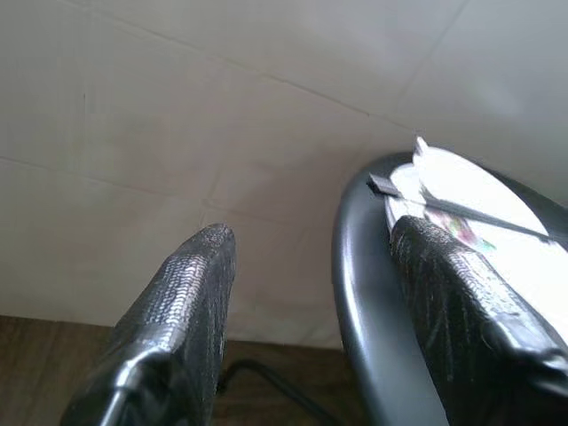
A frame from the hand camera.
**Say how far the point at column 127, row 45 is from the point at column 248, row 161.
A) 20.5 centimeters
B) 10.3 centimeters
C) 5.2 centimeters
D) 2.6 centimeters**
A) 20.5 centimeters

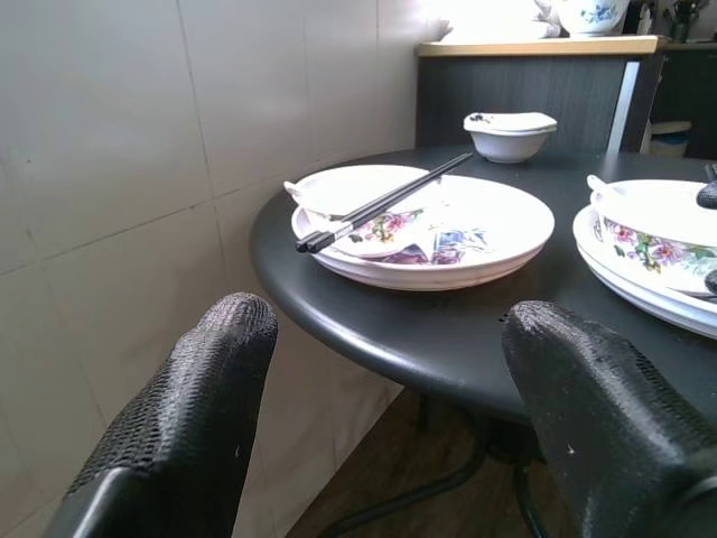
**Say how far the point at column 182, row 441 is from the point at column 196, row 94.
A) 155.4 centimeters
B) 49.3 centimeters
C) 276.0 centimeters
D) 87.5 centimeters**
B) 49.3 centimeters

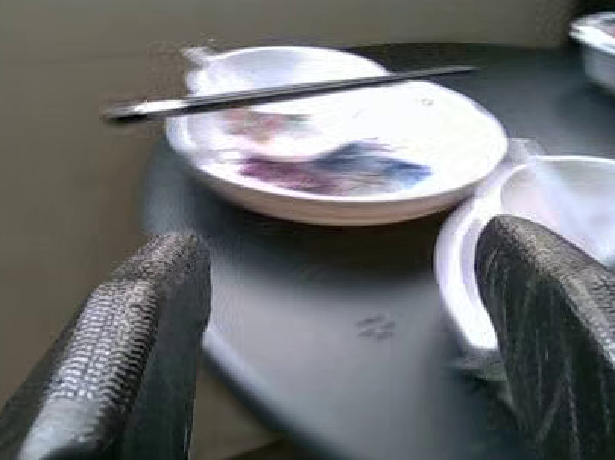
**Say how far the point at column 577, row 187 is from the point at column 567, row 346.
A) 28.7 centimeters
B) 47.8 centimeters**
A) 28.7 centimeters

